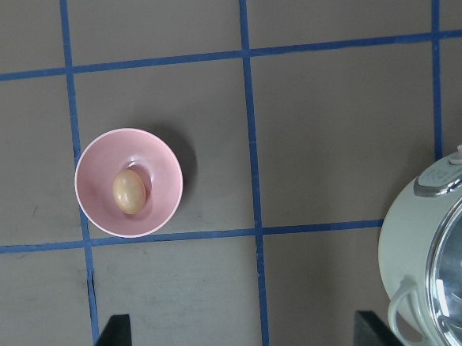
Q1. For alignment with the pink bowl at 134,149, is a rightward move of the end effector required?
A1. No.

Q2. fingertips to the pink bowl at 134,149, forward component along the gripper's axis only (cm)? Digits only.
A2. 33.6

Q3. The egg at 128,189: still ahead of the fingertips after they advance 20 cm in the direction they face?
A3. Yes.

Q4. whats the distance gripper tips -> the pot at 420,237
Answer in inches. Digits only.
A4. 12.1

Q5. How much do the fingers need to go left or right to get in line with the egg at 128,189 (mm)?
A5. 119 left

